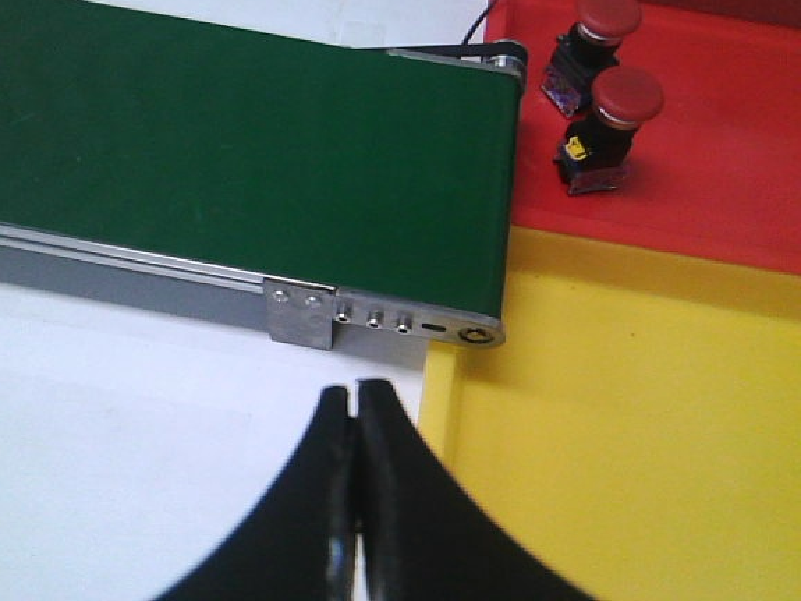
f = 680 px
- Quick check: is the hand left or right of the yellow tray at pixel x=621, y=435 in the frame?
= left
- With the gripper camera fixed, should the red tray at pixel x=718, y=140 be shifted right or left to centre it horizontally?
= left
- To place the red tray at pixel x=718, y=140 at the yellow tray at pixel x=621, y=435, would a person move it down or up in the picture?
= down
